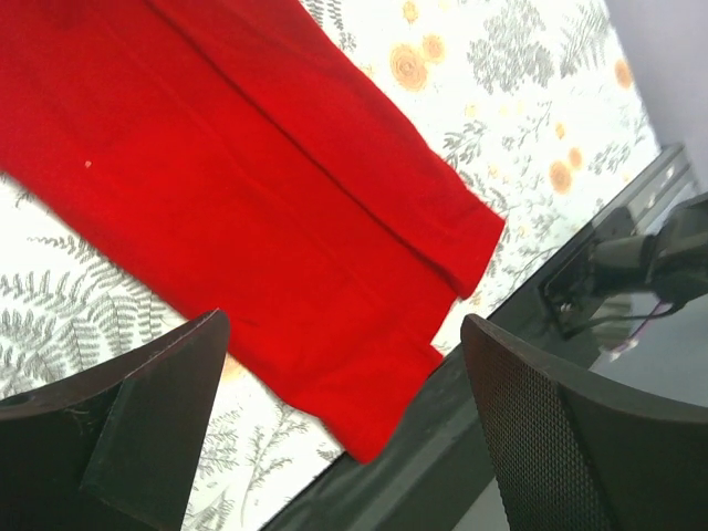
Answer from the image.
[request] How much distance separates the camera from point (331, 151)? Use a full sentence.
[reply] The camera is separated from point (331, 151) by 335 millimetres.
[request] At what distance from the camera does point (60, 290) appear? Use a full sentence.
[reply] The scene depth at point (60, 290) is 243 millimetres.
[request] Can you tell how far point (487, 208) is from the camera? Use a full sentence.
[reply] The range from the camera to point (487, 208) is 408 millimetres.
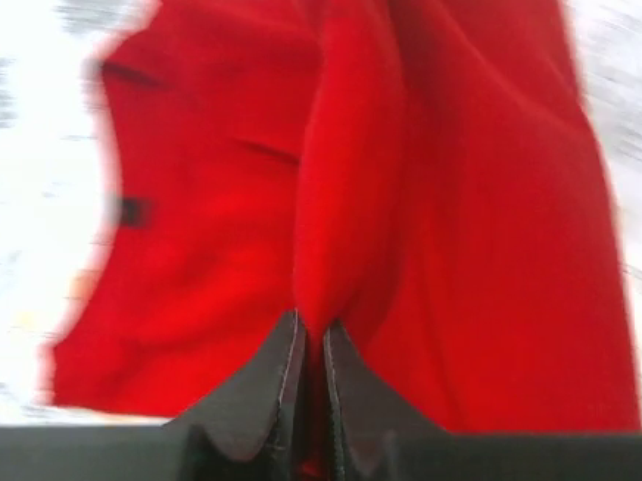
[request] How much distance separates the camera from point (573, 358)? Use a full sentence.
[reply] The camera is separated from point (573, 358) by 203 millimetres.
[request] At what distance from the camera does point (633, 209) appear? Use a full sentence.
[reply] The scene depth at point (633, 209) is 246 millimetres.
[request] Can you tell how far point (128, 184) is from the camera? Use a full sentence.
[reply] The range from the camera to point (128, 184) is 307 millimetres.
